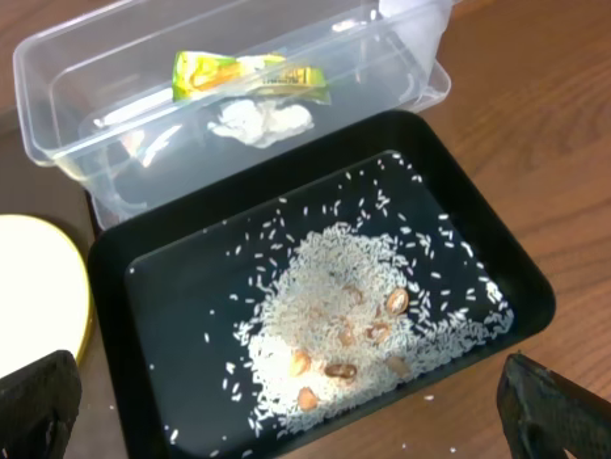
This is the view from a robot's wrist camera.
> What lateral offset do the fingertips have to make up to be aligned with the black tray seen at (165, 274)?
Left by 92 millimetres.
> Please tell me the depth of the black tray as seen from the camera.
327 millimetres.
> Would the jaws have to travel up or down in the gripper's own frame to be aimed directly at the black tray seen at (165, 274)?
Down.
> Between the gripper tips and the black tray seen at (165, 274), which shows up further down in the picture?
The gripper tips.
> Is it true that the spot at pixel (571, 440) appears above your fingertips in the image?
No.
